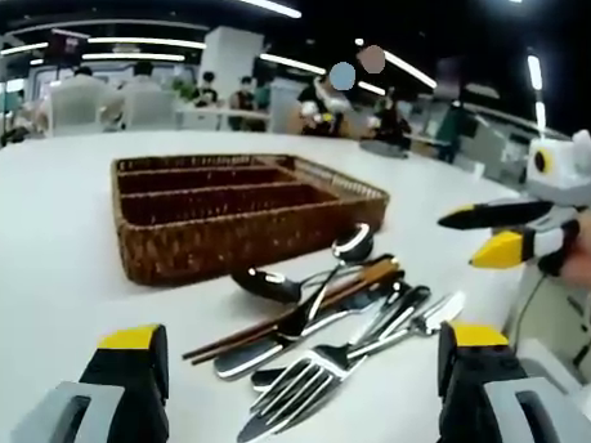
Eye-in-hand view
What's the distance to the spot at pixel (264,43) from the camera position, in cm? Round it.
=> Around 356 cm
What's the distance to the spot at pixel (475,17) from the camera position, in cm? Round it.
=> Around 202 cm
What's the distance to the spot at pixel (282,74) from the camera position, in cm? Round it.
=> Around 365 cm
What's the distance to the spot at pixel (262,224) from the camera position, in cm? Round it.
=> Around 24 cm
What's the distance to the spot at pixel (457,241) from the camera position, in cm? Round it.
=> Around 39 cm
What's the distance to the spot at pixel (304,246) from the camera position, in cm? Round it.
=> Around 29 cm
